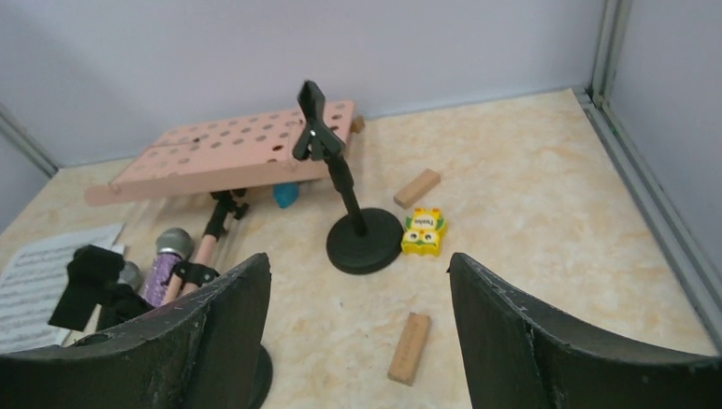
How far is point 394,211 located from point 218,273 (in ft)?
0.855

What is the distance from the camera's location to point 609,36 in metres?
0.644

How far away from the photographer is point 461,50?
707 millimetres

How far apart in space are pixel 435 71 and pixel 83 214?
72.4 cm

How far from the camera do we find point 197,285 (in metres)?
0.542

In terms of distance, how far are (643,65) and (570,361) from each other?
673 mm

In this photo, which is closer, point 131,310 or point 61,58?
point 131,310

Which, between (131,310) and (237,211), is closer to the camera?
(131,310)

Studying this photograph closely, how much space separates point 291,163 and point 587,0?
0.538 metres

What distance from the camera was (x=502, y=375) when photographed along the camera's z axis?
0.301 ft

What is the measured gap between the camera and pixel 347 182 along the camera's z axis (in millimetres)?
480

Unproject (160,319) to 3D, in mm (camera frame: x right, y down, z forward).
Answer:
(-43, 24, 86)

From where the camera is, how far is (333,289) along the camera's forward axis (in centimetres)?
52.6

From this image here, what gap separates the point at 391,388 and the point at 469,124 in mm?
464

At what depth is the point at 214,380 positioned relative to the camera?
0.094 metres

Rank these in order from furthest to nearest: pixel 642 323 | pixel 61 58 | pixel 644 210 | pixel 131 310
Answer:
1. pixel 61 58
2. pixel 644 210
3. pixel 642 323
4. pixel 131 310

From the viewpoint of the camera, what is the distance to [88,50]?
30.08 inches

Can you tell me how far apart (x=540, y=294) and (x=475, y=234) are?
0.114 metres

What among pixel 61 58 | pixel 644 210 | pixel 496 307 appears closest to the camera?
pixel 496 307

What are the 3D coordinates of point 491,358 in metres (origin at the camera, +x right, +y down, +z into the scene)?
(0.033, 0.038, 0.100)

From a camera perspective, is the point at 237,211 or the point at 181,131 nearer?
the point at 237,211

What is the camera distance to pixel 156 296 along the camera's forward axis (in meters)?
0.544

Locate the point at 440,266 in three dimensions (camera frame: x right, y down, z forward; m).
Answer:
(0.100, 0.078, 0.511)
